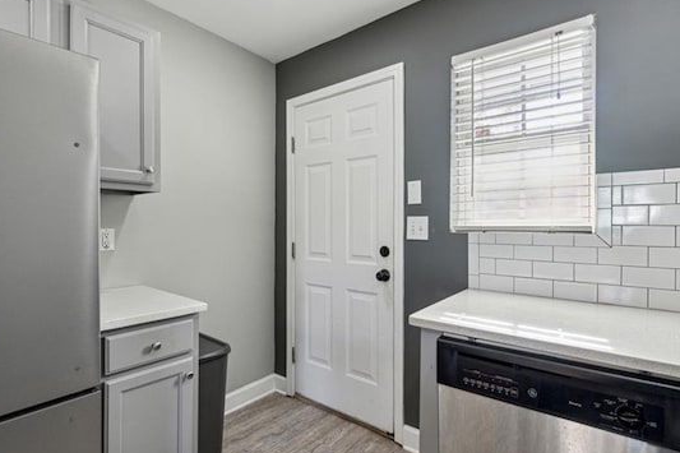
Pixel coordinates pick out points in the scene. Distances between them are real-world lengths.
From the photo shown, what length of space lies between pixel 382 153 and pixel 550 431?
5.23ft

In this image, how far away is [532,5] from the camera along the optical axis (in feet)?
5.53

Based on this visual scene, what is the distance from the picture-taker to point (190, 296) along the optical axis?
91.8 inches

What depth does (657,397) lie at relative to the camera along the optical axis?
2.90 feet

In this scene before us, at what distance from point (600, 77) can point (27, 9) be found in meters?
2.30

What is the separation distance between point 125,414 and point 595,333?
65.9 inches

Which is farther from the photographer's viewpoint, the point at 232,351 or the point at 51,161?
the point at 232,351

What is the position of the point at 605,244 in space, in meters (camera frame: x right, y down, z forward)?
(1.09, 0.07, 1.46)

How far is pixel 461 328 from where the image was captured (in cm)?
120

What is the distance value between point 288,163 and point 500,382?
2.05m

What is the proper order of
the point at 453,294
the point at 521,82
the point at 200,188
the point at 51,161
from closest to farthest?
the point at 51,161, the point at 521,82, the point at 453,294, the point at 200,188

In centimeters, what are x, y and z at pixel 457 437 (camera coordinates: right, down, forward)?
(39, 71, 120)

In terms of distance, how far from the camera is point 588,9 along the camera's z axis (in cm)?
153

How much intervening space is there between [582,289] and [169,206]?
220 cm

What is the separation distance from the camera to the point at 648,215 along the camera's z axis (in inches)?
54.3

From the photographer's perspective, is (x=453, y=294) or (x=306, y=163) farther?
(x=306, y=163)

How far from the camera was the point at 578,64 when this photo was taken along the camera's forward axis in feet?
4.62

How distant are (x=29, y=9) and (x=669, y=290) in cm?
269

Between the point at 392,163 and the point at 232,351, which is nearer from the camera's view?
the point at 392,163

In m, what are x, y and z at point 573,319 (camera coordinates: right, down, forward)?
(0.83, 0.33, 1.26)

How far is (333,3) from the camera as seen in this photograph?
209 centimetres

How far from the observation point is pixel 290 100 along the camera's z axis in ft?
8.92

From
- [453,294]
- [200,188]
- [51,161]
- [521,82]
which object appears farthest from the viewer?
[200,188]
